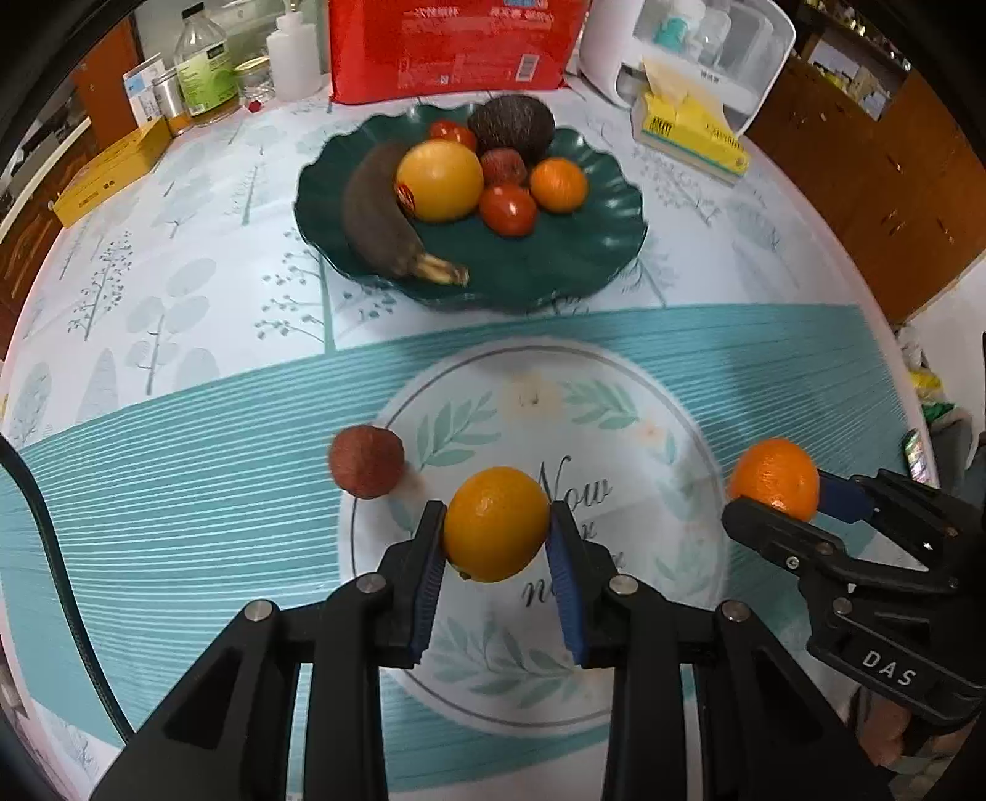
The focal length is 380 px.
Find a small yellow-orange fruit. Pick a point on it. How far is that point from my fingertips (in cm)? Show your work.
Where the fingertips would meet: pixel (490, 516), depth ≈ 13.1 cm
Small yellow-orange fruit: pixel (493, 514), depth ≈ 10.2 cm
Forward = object depth − fingertip depth = 10.2 − 13.1 = -2.9 cm
Right of the fingertips ≈ 0.1 cm
Down from the fingertips ≈ -0.8 cm
Distance = √(forward² + right² + down²) = √((-2.9)² + 0.1² + (-0.8)²) = 3.0 cm
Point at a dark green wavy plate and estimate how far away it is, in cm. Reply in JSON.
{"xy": [554, 284], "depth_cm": 19.3}
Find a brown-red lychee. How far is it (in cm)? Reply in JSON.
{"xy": [366, 463], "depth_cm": 14.0}
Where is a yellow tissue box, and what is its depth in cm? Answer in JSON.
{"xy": [689, 129], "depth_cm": 27.4}
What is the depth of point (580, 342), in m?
0.205
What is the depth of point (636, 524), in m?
0.173
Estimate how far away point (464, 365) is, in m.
0.190
